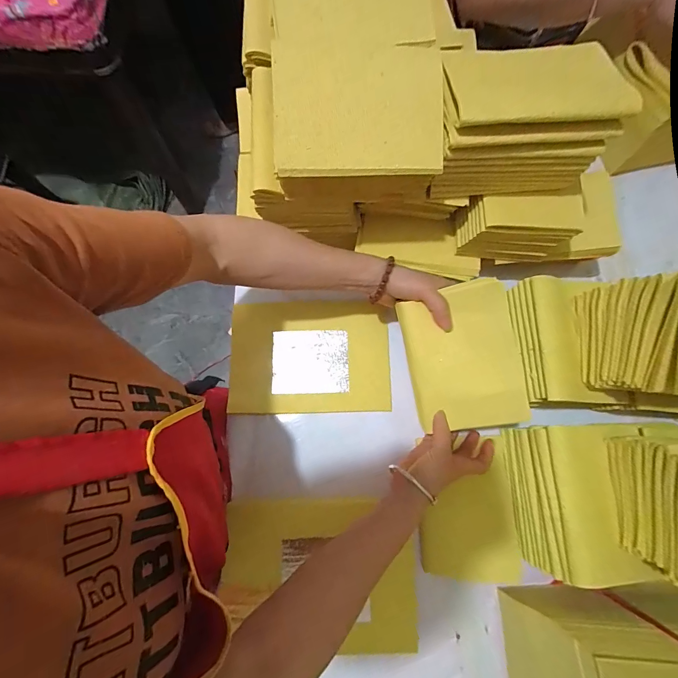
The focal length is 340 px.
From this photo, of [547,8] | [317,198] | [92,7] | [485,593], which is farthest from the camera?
[92,7]

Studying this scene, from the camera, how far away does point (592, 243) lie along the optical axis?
44.5cm

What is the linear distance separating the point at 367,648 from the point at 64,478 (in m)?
0.426

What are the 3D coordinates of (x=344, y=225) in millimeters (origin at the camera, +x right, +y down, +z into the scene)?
(7, -151, 451)

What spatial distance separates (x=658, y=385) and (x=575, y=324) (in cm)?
12.9

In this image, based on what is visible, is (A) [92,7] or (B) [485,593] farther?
(A) [92,7]

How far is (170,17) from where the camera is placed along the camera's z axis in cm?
125.9

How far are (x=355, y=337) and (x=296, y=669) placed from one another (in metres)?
0.354

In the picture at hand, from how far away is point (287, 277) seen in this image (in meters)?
0.370

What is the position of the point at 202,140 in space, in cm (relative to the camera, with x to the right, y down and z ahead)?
(-71.3, -103.3, 176.9)

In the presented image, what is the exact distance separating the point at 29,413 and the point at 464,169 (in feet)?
1.293

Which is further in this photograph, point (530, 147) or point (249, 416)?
point (249, 416)

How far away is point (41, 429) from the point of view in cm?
16.4

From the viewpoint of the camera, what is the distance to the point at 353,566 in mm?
325

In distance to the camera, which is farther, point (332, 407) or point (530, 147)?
point (332, 407)

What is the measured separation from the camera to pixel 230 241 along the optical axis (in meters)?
0.328

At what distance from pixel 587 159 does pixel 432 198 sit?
0.501 feet

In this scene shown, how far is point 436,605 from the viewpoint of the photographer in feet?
1.445

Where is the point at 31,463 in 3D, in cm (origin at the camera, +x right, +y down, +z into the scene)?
(-14.1, 5.7, 15.5)

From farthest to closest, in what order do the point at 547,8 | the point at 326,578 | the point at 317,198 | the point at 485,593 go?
the point at 547,8, the point at 485,593, the point at 317,198, the point at 326,578

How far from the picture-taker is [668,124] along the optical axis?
0.479 m

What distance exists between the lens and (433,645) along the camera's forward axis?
417mm

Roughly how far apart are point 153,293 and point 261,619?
29.7 centimetres
